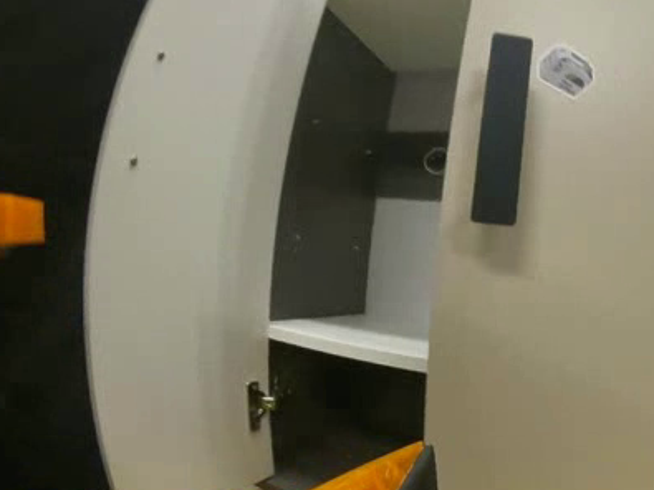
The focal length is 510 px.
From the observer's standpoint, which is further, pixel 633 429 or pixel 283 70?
pixel 283 70

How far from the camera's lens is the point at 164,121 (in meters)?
0.421

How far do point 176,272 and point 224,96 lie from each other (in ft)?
0.646

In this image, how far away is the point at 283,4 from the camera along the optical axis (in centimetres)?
52.1

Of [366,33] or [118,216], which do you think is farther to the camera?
[366,33]

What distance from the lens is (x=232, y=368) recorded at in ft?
1.760

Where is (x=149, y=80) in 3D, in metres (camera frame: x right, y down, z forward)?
(-0.176, -0.158, 0.390)

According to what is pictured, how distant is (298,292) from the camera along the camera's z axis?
0.648 metres

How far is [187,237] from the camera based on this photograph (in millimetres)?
473

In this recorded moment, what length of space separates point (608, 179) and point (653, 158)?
0.145ft

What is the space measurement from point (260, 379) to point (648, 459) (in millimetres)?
433

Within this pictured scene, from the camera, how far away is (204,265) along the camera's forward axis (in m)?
0.498

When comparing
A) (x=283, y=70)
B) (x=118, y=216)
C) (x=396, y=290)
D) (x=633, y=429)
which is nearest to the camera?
(x=633, y=429)

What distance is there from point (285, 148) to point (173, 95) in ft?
0.666

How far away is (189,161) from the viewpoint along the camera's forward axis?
0.462m

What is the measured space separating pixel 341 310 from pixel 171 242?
0.361 meters

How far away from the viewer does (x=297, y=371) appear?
64.0 cm

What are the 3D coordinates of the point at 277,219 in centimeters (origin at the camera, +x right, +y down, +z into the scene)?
(-6.2, -3.4, 59.8)

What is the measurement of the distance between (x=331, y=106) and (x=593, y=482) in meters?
0.581

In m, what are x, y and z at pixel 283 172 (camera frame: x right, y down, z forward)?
(-0.057, -0.096, 0.598)

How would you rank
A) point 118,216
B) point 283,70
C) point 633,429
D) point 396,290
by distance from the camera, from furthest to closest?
point 396,290, point 283,70, point 118,216, point 633,429

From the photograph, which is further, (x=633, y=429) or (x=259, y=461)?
(x=259, y=461)

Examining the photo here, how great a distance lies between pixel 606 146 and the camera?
0.997ft
